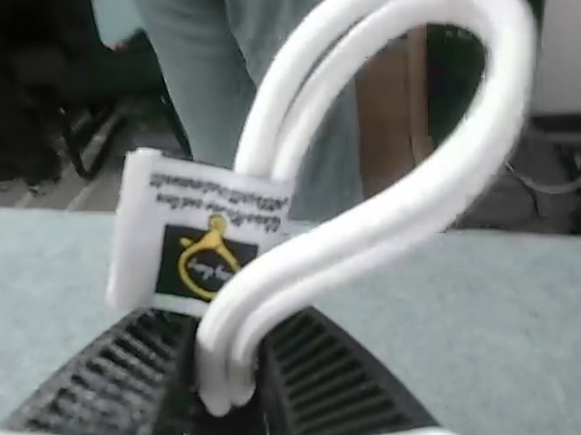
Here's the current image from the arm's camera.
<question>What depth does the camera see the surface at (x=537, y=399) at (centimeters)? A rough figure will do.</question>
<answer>41 cm</answer>
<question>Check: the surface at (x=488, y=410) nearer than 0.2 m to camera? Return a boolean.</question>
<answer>False</answer>
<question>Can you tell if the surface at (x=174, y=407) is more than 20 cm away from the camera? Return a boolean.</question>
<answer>False</answer>
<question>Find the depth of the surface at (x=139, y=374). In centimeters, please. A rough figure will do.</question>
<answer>9 cm</answer>
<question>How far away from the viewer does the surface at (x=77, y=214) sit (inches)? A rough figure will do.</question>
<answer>26 in</answer>
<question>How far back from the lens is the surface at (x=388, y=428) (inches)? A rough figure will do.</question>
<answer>3 in</answer>
